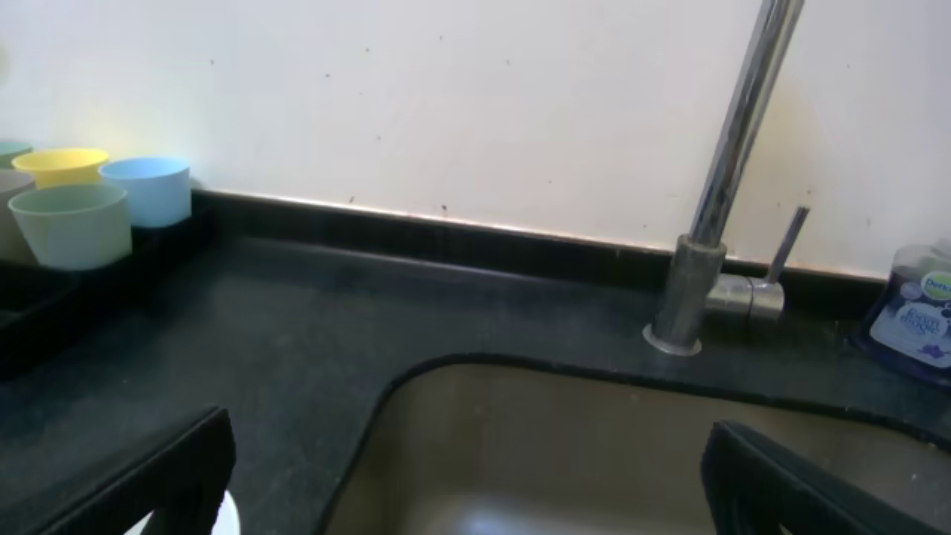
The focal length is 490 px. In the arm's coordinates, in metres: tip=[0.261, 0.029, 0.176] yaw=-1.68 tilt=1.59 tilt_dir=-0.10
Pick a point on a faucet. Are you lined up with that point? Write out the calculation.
Faucet: pixel (702, 290)
Spot straight below the gripper: below the picture
Gap right in the picture ≈ 0.180 m
Gap up in the picture ≈ 0.262 m
Picture right, in the arm's axes = (cos(yaw), sin(yaw)) = (cos(-1.68), sin(-1.68)) = (-0.109, -0.994)
Picture up, in the arm's axes = (-sin(yaw), cos(yaw)) = (0.994, -0.109)
Move = gap right × picture right + gap up × picture up = 0.180 × (-0.109, -0.994) + 0.262 × (0.994, -0.109) = (0.241, -0.207) m
New position = tip + move = (0.261, 0.029) + (0.241, -0.207) = (0.502, -0.178) m
Length of the move = √(0.241² + (-0.207)²) = 0.318 m
Lined up (within 0.02 m)? 0.318 ≥ 0.02, so no
